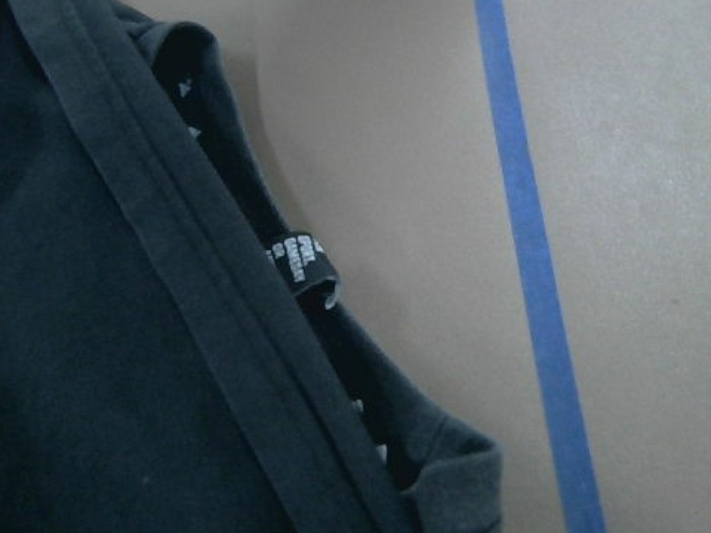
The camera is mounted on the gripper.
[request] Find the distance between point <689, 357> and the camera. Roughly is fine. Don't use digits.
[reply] Nineteen centimetres
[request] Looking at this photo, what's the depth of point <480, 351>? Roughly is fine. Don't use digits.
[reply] Twenty centimetres
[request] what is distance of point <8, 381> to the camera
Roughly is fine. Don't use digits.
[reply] Twenty-one centimetres
